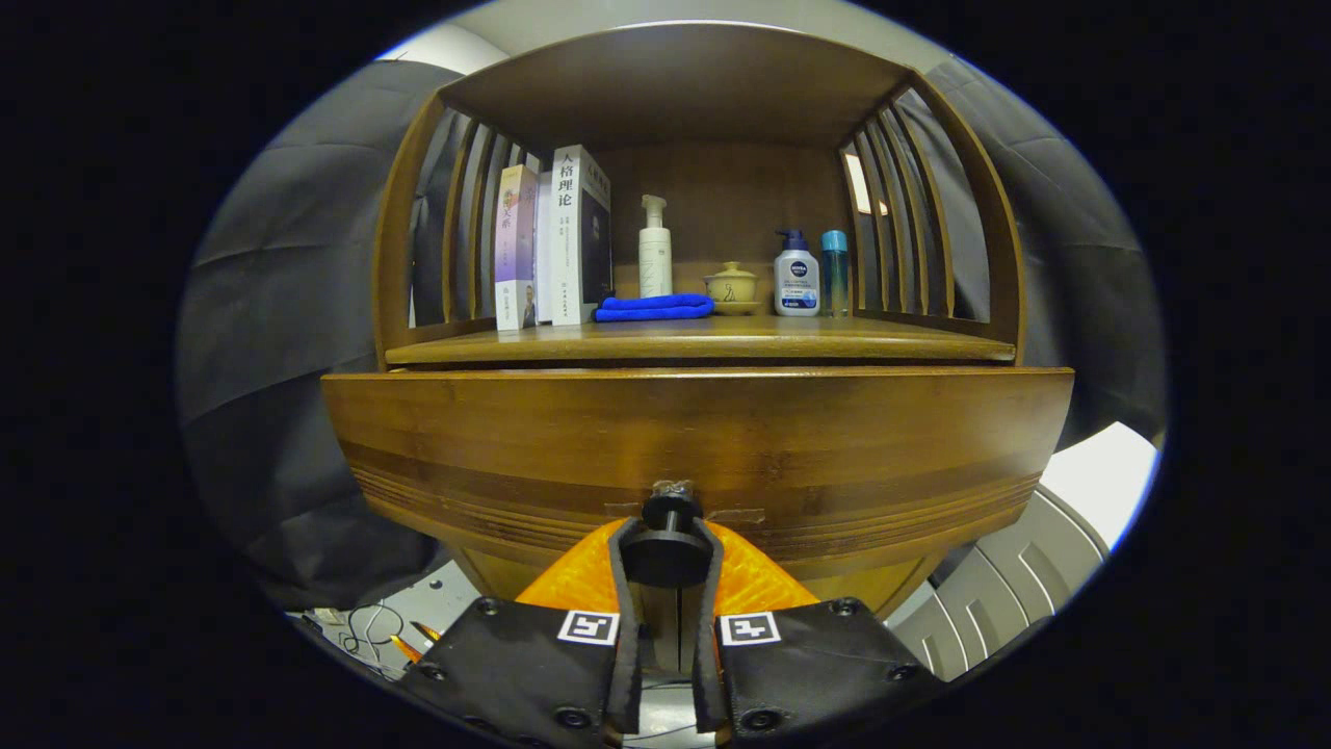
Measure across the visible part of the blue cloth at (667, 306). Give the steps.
True span ≈ 13.6 cm
Edges: (595, 310), (713, 305)
Apparent span = √((713 - 595)² + (310 - 305)²) = 118 px
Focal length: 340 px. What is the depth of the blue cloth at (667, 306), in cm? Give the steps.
Depth = focal length · true span / apparent span = 340 · 13.6 / 118 = 39.2 cm
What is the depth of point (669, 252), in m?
0.42
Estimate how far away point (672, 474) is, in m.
0.17
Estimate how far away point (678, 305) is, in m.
0.39
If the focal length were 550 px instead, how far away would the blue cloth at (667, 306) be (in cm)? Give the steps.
Depth = focal length · true span / apparent span = 550 · 13.6 / 118 = 63.4 cm
